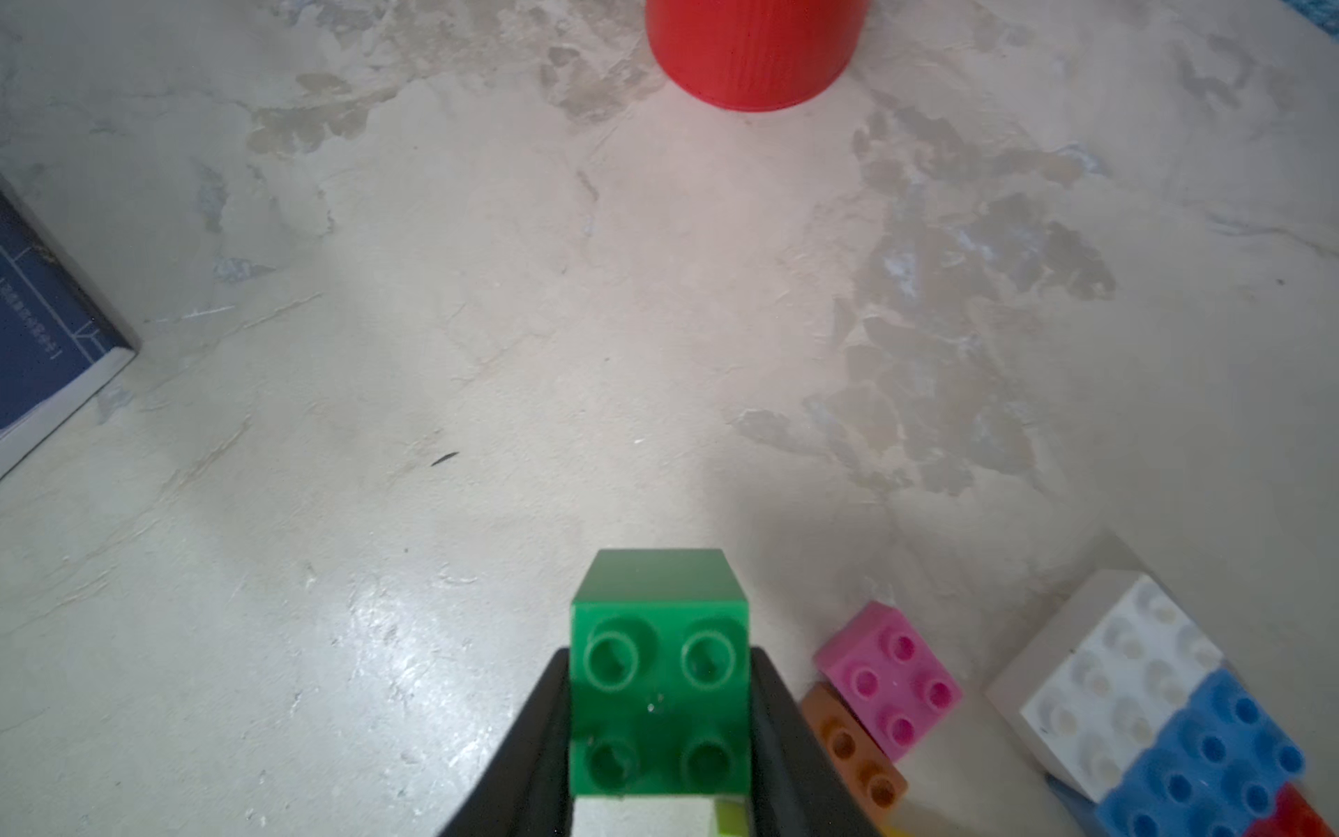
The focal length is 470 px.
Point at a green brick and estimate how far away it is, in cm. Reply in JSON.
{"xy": [657, 605], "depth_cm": 8.6}
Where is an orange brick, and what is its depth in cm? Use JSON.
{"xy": [872, 777], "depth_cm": 14.9}
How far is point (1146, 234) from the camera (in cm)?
21.2
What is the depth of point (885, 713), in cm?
15.6
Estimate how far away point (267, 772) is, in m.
0.172
